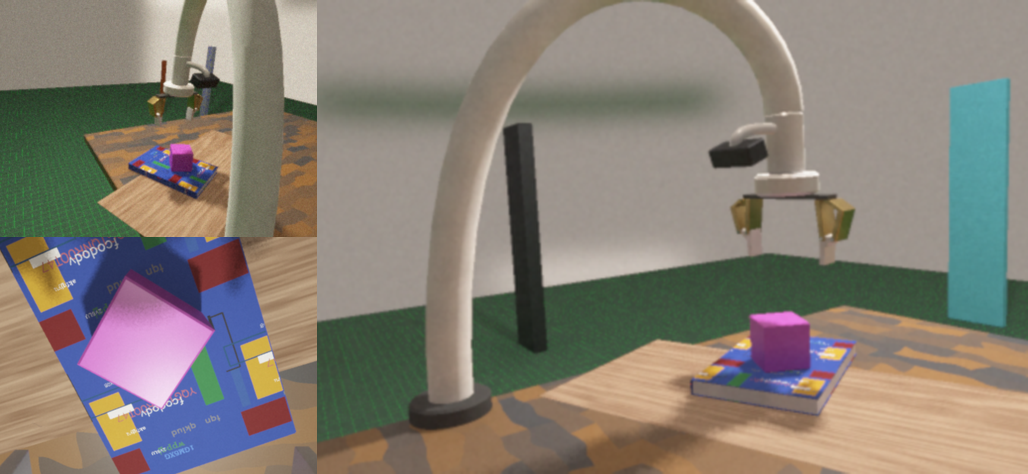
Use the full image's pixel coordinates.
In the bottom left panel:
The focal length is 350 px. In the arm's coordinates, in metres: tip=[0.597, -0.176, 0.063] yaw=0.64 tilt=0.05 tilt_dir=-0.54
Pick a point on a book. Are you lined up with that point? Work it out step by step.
Book: pixel (190, 267)
Where the gripper would land: (158, 400)
Gap right in the picture ≈ 0.024 m
Gap up in the picture ≈ 0.074 m
Picture right, in the arm's axes = (cos(yaw), sin(yaw)) = (cos(0.64), sin(0.64)) = (0.802, 0.597)
Picture up, in the arm's axes = (-sin(yaw), cos(yaw)) = (-0.597, 0.802)
Move = gap right * picture right + gap up * picture up = 0.024 * (0.802, 0.597) + 0.074 * (-0.597, 0.802) = (-0.025, 0.074) m
New position = tip + move = (0.597, -0.176) + (-0.025, 0.074) = (0.572, -0.102) m
Distance to move = sqrt((-0.025)^2 + 0.074^2) = 0.078 m
Lined up (within 0.02 m)? 0.078 >= 0.02, so no
